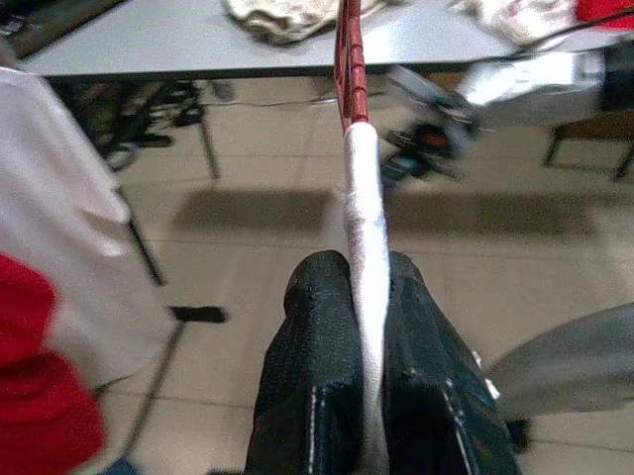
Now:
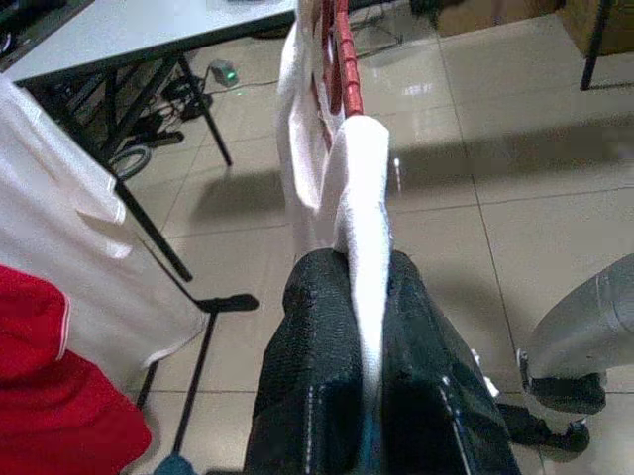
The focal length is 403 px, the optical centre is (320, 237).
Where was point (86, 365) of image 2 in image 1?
[62, 362]
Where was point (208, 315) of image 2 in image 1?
[176, 323]
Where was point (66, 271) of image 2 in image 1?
[54, 264]
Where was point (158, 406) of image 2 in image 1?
[113, 410]
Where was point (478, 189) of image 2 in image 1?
[446, 240]
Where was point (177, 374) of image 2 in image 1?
[138, 381]
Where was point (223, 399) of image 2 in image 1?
[181, 408]
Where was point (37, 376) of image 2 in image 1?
[15, 365]
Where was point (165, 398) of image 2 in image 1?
[122, 403]
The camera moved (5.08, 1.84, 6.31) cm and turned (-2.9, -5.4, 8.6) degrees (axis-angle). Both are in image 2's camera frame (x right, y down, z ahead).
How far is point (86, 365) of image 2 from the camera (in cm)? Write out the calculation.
In image 1: (62, 362)
Lens distortion: small
Corrected for the turn = (62, 362) rotated by (2.9, 5.4, -8.6) degrees = (134, 366)
Parallax in x = 134 - 86 = 48 px
Pixels from centre = 134 - 320 = -186 px
Depth = (focal length * move right - pixels from centre * move ahead) / parallax = (403 * 5.08 - (-186) * 6.31) / 48 = (2047.24 - (-1173.66)) / 48 = 3220.9 / 48 = 67.1 cm
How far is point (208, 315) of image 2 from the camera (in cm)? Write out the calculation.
In image 1: (176, 323)
Lens distortion: small
Corrected for the turn = (176, 323) rotated by (2.9, 5.4, -8.6) degrees = (231, 317)
Parallax in x = 231 - 208 = 23 px
Pixels from centre = 231 - 320 = -89 px
Depth = (focal length * move right - pixels from centre * move ahead) / parallax = (403 * 5.08 - (-89) * 6.31) / 23 = (2047.24 - (-561.59)) / 23 = 2608.83 / 23 = 113.4 cm
